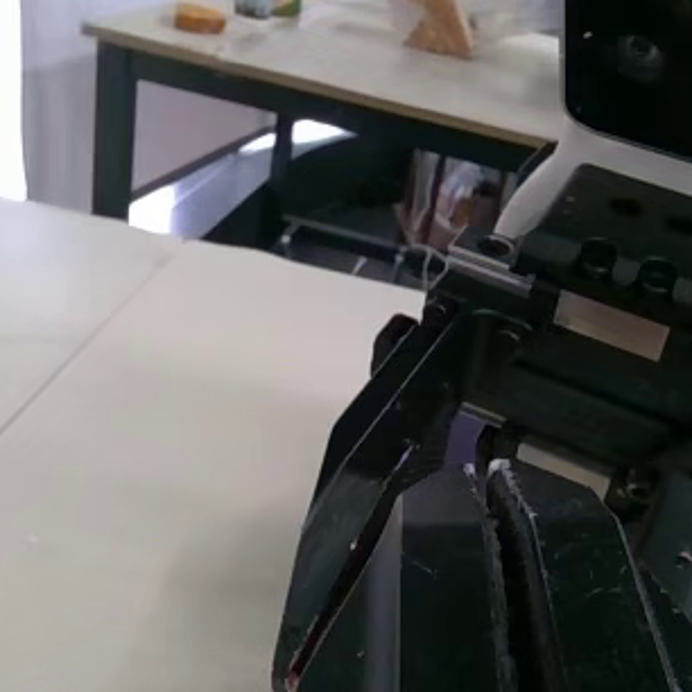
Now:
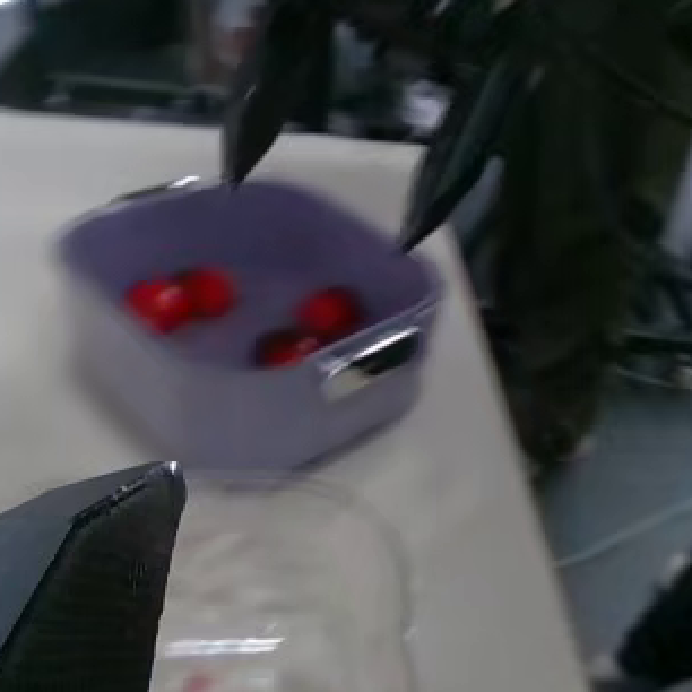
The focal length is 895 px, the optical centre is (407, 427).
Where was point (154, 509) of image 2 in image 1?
on the gripper
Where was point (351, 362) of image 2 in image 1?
hidden
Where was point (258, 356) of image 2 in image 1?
hidden
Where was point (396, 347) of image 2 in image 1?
hidden
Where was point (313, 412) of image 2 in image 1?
hidden
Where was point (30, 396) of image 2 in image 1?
[286, 554]
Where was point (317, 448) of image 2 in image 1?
hidden
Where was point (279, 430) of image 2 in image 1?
hidden
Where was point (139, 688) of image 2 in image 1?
on the gripper
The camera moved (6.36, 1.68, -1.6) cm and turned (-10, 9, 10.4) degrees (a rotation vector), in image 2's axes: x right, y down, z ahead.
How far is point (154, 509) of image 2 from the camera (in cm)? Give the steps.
Match in image 1: it moves with the camera, so can't triangulate
Estimated depth ≈ 9.1 cm
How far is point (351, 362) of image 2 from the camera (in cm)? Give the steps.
Match in image 1: hidden, so can't triangulate
Estimated depth ≈ 37.3 cm
